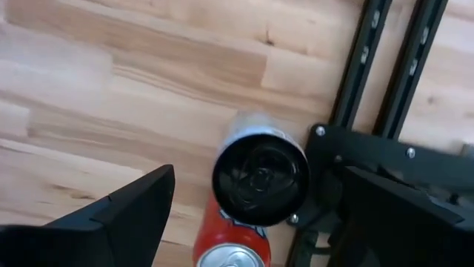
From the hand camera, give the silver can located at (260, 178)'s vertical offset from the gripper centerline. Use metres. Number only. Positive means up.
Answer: -0.014
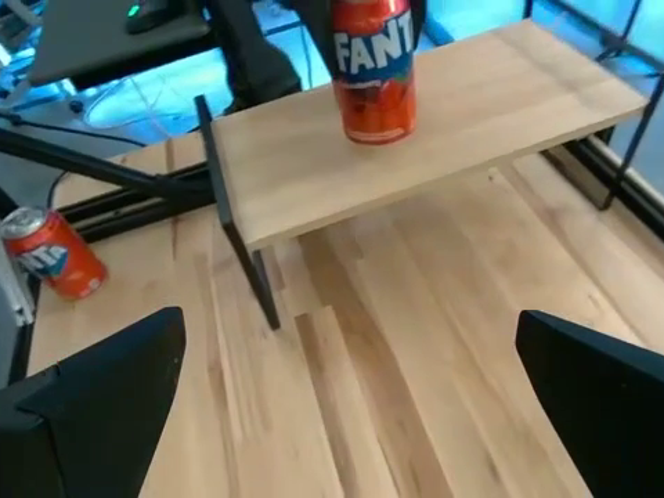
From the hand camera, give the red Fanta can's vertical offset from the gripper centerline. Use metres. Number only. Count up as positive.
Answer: 0.064
